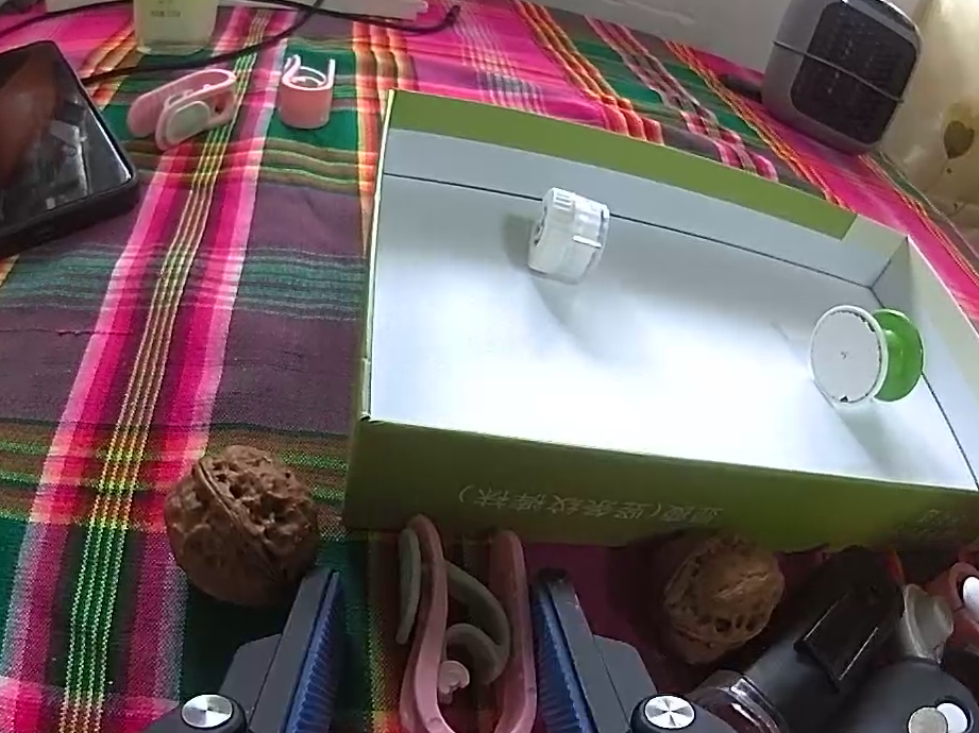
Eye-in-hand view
Operator: Which half of the photo, right or left, would you crop off to keep the pink clip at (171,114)?
Robot: right
Operator: Turn the image upside down: which of the walnut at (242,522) or the pink clip would now appear lower?
Robot: the pink clip
Operator: If the camera had to face the walnut squarely, which way would it rotate, left or right?
Robot: left
